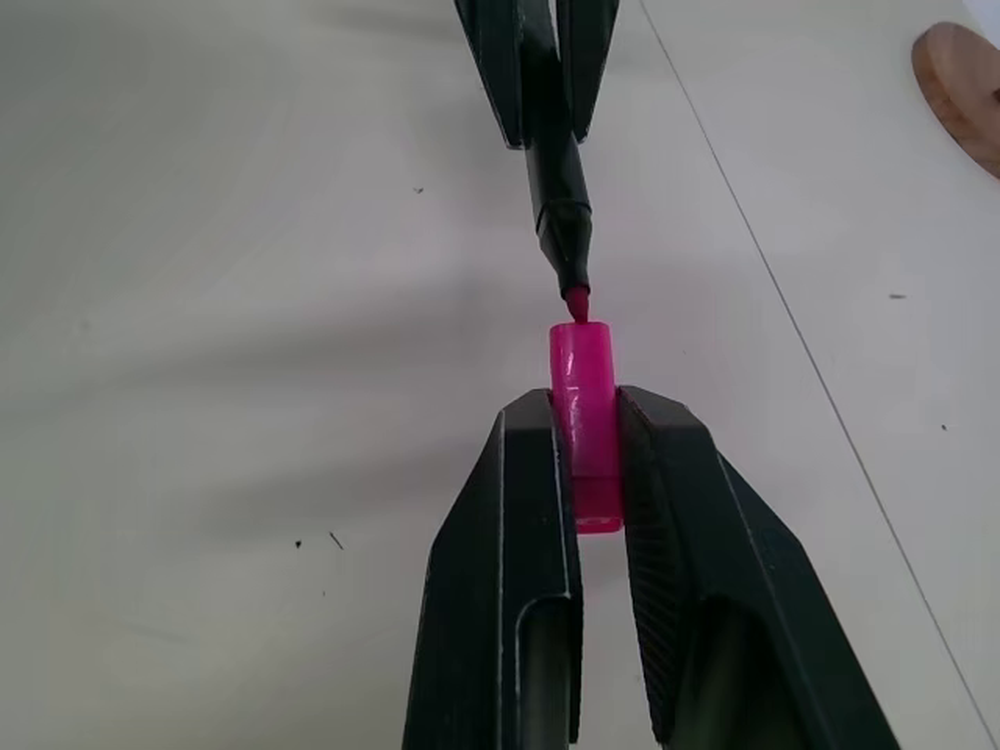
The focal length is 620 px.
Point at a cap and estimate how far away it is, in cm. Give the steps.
Pixel: (585, 421)
Edges: (577, 322), (599, 532)
Size in pixels = sqrt((599 - 577)^2 + (532 - 322)^2) = 211 px
True size: about 3.4 cm
Depth = focal length * true size / size in pixels = 620 * 3.4 / 211 = 10.0 cm
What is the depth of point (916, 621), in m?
0.216
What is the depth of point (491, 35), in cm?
12.6
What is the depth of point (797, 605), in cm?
6.0
